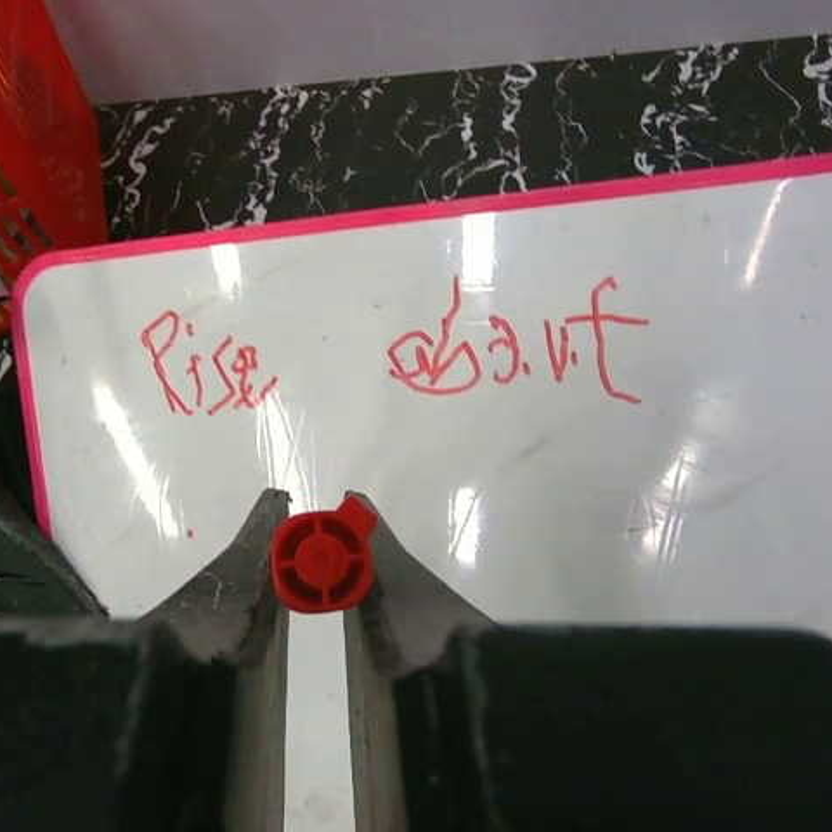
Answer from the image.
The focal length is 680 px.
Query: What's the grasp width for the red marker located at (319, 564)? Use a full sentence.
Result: Side to side, the width of the red marker located at (319, 564) is about 1.4 cm.
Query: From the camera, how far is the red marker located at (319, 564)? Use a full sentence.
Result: The depth of the red marker located at (319, 564) is 9.8 cm.
